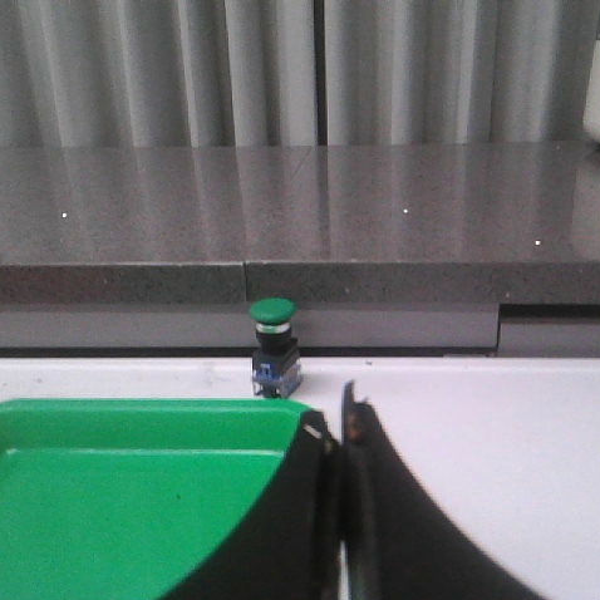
<question>What left-right shift would put the TCP in line with the green cap @ (274, 310)? Measure in centimetres. A rough figure will do.</question>
<answer>left by 5</answer>
<question>Along the line the hand is pointing, how far ahead of the fingertips does the green cap @ (274, 310) lie? Measure in centimetres. A rough figure will do. Digits only.</question>
<answer>36</answer>
